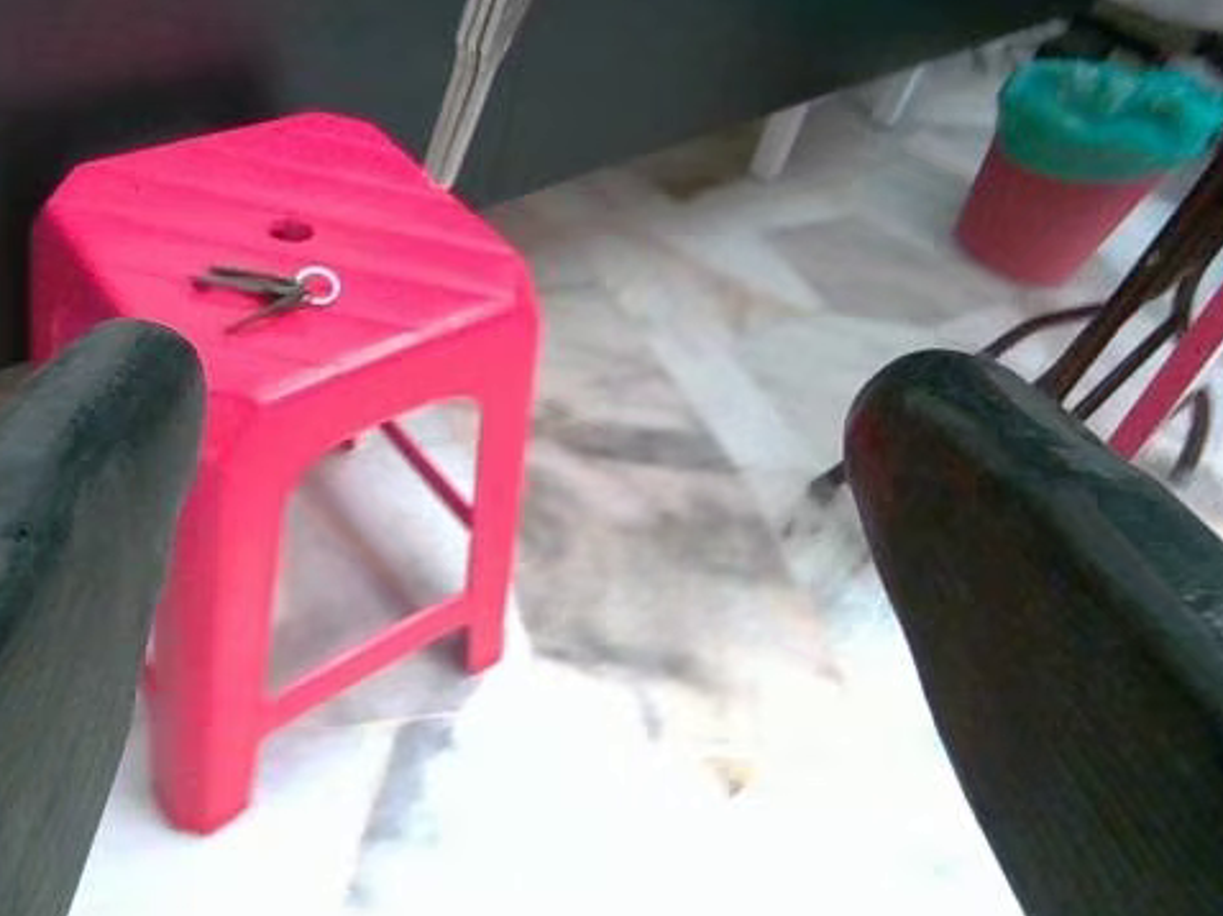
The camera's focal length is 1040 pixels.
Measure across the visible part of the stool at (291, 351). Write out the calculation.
Actual span ≈ 42.8 cm
Endpoints: (230, 132), (379, 667)
Span in pixels = √((379 − 230)² + (667 − 132)²) = 555 px
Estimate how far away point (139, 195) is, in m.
0.686
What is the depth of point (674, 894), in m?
0.845
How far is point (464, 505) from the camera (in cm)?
96.0
